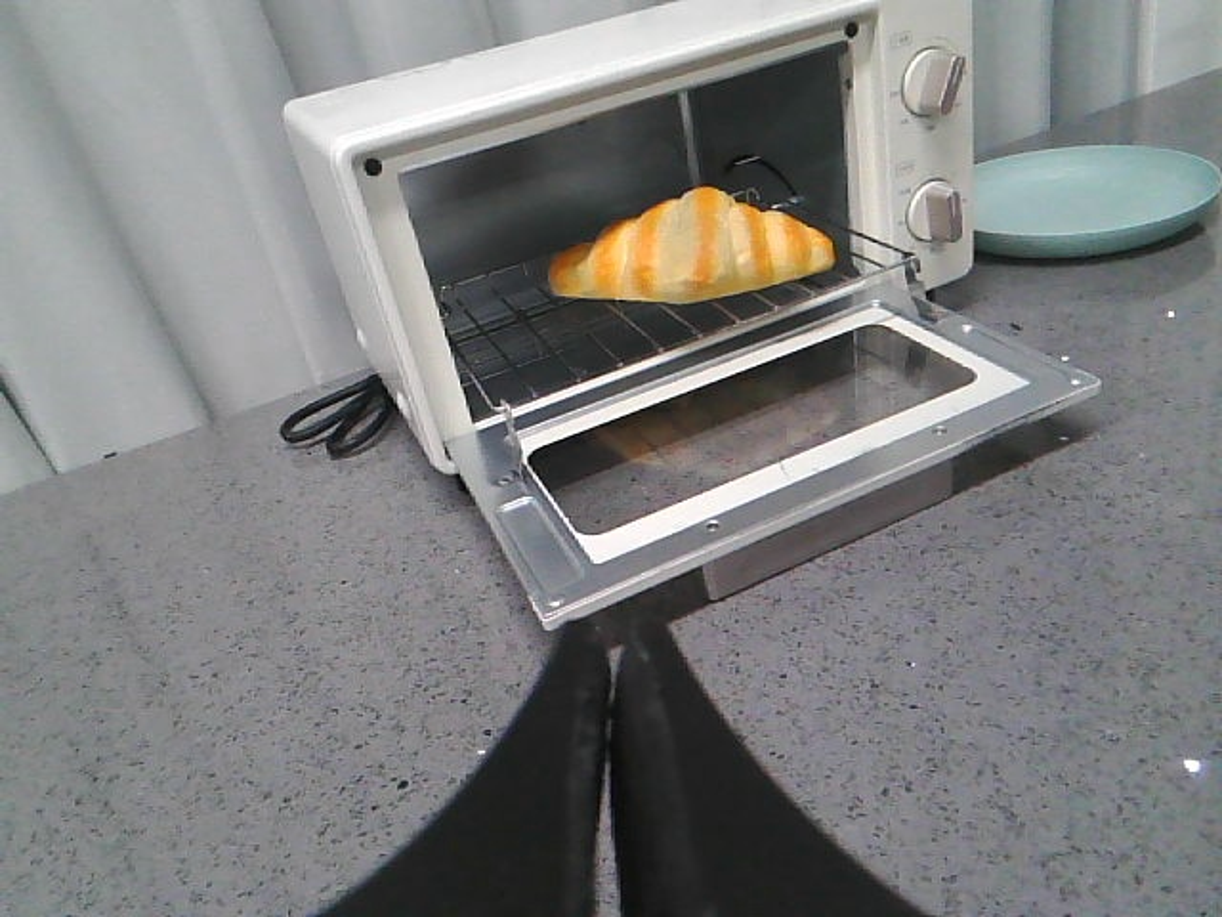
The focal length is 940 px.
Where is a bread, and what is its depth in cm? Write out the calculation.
Position in the image: (697, 247)
Endpoints: (550, 274), (801, 223)
Apparent span = sqrt((801 - 550)^2 + (274 - 223)^2) = 256 px
Physical span: about 14.0 cm
Depth = focal length * physical span / apparent span = 940 * 14.0 / 256 = 51.4 cm
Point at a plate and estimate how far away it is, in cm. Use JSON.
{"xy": [1072, 201], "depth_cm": 72.9}
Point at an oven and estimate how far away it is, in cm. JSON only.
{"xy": [638, 447], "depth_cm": 53.4}
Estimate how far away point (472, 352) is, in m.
0.62
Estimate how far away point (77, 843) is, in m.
0.36
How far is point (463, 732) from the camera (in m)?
0.37
